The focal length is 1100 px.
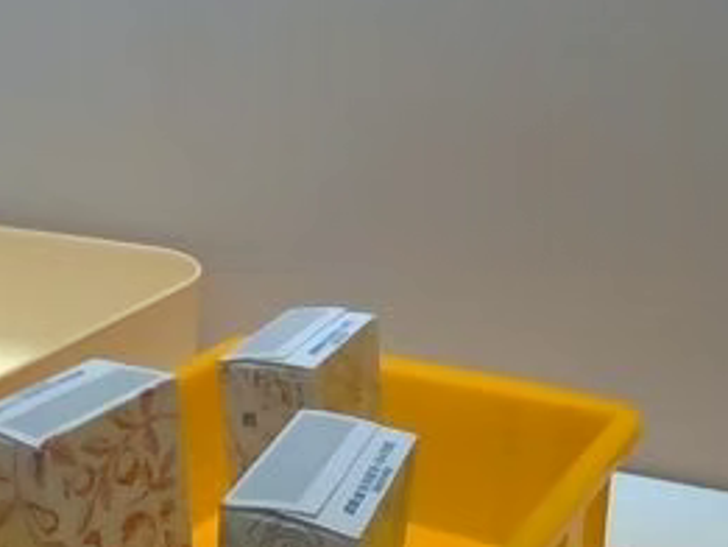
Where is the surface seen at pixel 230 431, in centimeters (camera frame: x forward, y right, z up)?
(36.6, -4.5, -5.3)

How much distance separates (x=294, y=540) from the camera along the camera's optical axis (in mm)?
253

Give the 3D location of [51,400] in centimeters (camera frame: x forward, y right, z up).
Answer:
(32.1, -9.1, -3.7)

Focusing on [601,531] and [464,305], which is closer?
[601,531]

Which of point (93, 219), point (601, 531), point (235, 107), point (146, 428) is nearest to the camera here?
point (146, 428)

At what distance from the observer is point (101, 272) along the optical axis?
596 mm

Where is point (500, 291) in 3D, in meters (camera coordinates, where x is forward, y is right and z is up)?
(0.523, 0.065, -0.009)

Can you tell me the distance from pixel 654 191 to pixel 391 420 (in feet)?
0.501

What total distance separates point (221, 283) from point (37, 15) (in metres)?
0.167

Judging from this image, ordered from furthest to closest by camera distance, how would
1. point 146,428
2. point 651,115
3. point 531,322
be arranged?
1. point 531,322
2. point 651,115
3. point 146,428

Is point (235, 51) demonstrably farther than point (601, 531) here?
Yes

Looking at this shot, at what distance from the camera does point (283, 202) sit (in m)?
0.560

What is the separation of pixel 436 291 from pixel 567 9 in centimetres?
14.3

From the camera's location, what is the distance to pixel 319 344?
1.213ft

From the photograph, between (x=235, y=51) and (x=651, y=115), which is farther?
(x=235, y=51)

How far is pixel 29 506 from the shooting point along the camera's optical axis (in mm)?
300

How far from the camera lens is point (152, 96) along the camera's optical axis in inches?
22.67

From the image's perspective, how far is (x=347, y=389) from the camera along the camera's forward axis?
1.239 feet

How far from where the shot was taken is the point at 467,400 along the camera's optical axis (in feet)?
1.407

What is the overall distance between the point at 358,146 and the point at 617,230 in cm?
13.0

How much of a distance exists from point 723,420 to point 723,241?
0.083 meters

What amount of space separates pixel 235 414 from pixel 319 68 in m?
0.222

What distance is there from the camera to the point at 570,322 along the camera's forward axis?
0.511 m
